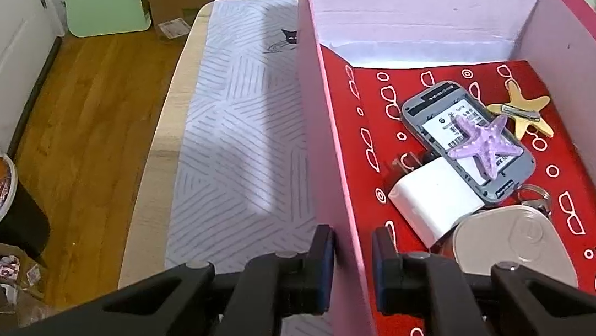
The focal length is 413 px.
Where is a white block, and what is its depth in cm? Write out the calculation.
Position in the image: (432, 199)
Endpoints: (412, 171), (454, 224)
Span in the image = √((454 - 412)² + (224 - 171)²) = 68 px
Actual span ≈ 4.1 cm
Depth = focal length × actual span / span in the image = 413 × 4.1 / 68 = 24.9 cm
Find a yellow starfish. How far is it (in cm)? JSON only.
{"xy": [523, 111], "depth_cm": 30.3}
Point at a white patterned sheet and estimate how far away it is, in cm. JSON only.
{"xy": [242, 131], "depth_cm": 29.1}
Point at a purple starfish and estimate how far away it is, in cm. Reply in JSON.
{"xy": [485, 145], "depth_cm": 27.5}
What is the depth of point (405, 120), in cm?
29.2
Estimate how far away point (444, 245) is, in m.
0.233
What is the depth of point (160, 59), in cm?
136.3
